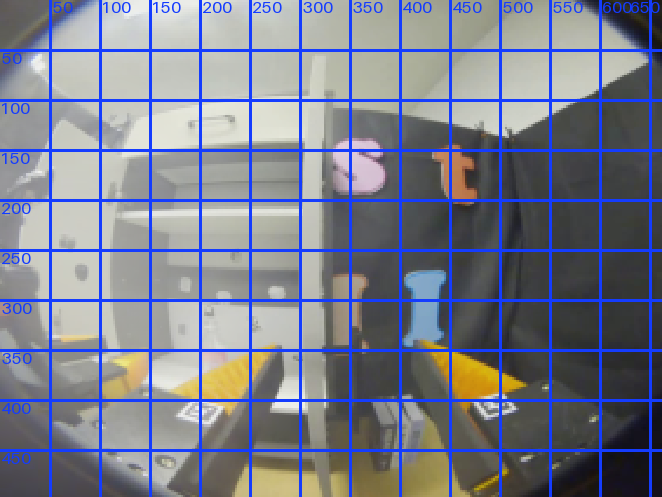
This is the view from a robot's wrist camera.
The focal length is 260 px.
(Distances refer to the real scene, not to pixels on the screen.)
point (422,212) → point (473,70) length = 149.4 cm
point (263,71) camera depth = 158.2 cm
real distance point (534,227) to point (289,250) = 84.8 cm
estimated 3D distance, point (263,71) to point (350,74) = 74.0 cm
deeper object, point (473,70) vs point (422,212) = Point (473,70)
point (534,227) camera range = 68.8 cm
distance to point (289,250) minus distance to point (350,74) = -94.0 cm
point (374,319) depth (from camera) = 73.9 cm
